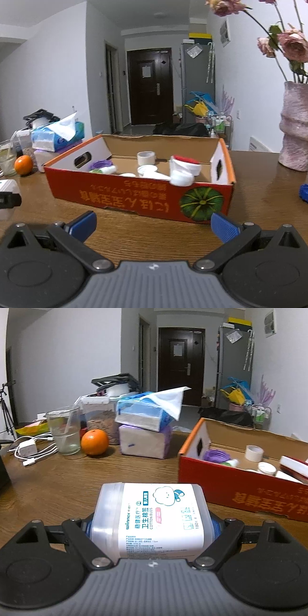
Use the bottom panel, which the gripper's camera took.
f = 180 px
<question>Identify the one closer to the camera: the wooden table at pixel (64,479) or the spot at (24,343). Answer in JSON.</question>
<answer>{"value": "wooden table at pixel (64,479)"}</answer>
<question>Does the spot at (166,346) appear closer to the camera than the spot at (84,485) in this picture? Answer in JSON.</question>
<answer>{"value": false}</answer>
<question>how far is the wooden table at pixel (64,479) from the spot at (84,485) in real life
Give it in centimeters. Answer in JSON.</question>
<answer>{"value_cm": 5}</answer>
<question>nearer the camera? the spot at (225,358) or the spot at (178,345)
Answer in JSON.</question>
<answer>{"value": "spot at (225,358)"}</answer>
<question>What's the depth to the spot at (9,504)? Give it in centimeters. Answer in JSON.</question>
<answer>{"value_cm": 24}</answer>
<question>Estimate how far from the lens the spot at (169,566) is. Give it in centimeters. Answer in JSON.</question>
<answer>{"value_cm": 6}</answer>
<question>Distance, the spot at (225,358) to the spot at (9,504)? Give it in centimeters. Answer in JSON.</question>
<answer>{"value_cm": 301}</answer>
